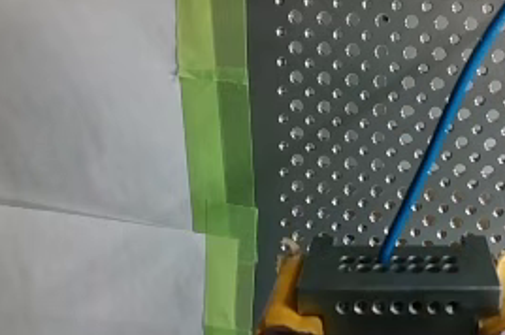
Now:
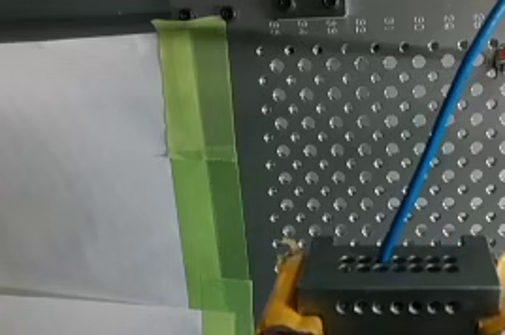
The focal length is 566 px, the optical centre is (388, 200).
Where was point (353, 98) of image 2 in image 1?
[371, 25]
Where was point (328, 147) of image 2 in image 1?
[343, 76]
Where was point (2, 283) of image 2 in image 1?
[5, 194]
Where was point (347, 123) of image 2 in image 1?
[364, 52]
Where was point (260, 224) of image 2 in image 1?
[269, 152]
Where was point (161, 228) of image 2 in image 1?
[167, 149]
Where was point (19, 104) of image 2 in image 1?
[27, 10]
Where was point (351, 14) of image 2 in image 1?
out of view
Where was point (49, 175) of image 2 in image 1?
[56, 87]
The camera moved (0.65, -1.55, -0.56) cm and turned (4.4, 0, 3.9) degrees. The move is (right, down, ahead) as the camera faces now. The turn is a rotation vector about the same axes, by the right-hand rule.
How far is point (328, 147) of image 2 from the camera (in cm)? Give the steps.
In image 1: (343, 76)
Lens distortion: small
With the camera's turn undone = (343, 76) rotated by (-4.4, 0, -3.9) degrees = (337, 124)
Disparity in y = 124 − 147 = -23 px
Pixels from centre = 124 − 200 = -76 px
Depth = (focal length × move down − pixels from centre × move ahead) / disparity = (566 × (-1.55) − (-76) × (-0.56)) / (-23) = (-877.3 − 42.56) / (-23) = -919.86 / (-23) = 40.0 cm
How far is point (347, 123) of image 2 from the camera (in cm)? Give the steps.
In image 1: (364, 52)
Lens distortion: small
With the camera's turn undone = (364, 52) rotated by (-4.4, 0, -3.9) degrees = (356, 100)
Disparity in y = 100 − 123 = -23 px
Pixels from centre = 100 − 200 = -100 px
Depth = (focal length × move down − pixels from centre × move ahead) / disparity = (566 × (-1.55) − (-100) × (-0.56)) / (-23) = (-877.3 − 56) / (-23) = -933.3 / (-23) = 40.6 cm
